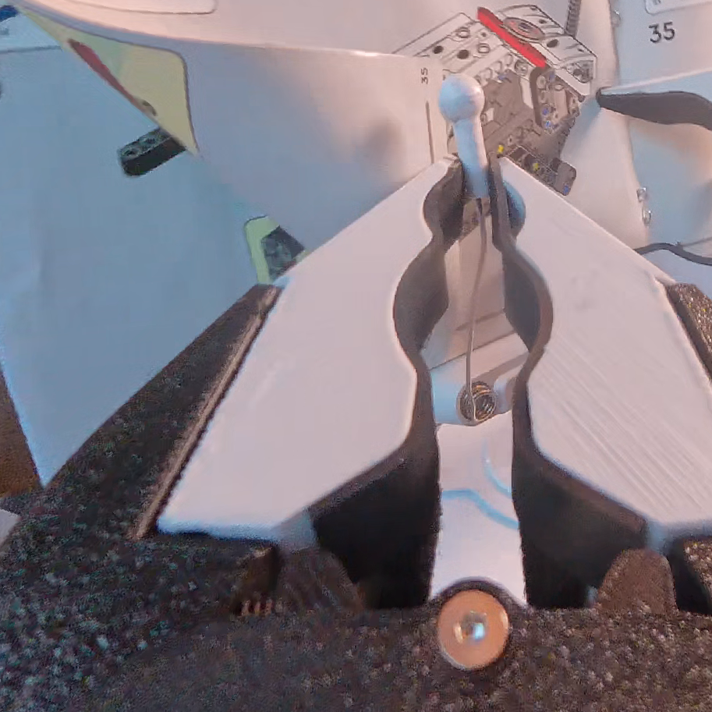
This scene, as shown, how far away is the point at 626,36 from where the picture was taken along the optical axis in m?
0.189

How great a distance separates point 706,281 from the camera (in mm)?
147

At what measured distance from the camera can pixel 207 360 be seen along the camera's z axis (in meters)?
0.090

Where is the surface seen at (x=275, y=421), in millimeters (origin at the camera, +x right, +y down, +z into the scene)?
(-8, 7, 81)

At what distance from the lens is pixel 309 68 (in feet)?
0.454

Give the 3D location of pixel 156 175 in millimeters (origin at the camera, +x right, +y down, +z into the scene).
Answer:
(-47, -46, 161)

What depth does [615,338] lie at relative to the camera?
0.271 feet

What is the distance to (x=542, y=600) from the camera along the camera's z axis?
305 mm

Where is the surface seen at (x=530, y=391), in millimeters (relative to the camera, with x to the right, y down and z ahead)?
(22, 4, 77)

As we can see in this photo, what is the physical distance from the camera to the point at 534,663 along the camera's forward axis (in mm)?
54

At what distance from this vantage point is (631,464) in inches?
2.72

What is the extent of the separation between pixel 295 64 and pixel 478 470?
0.873 ft

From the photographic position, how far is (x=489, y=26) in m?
0.174
